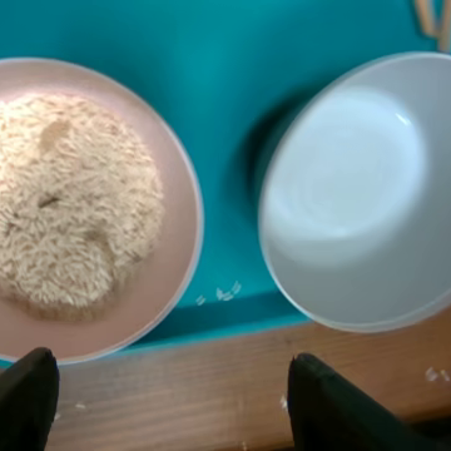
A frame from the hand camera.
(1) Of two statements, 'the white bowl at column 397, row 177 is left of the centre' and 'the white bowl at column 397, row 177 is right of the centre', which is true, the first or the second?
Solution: the second
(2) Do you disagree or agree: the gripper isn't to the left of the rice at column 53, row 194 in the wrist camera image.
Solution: agree
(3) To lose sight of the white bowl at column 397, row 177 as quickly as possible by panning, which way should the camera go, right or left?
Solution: left
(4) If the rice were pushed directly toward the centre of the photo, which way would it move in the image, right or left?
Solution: right
